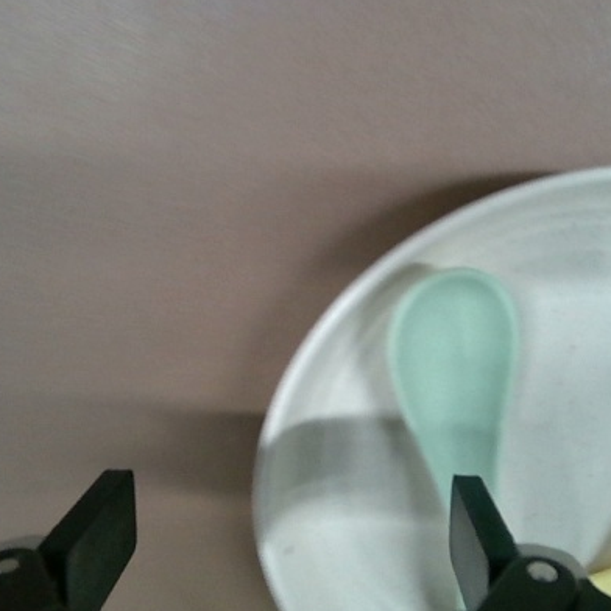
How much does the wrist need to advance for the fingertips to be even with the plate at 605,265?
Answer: 2.1 cm.
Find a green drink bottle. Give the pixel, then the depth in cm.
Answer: Can't see any green drink bottle.
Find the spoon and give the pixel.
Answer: 455,374
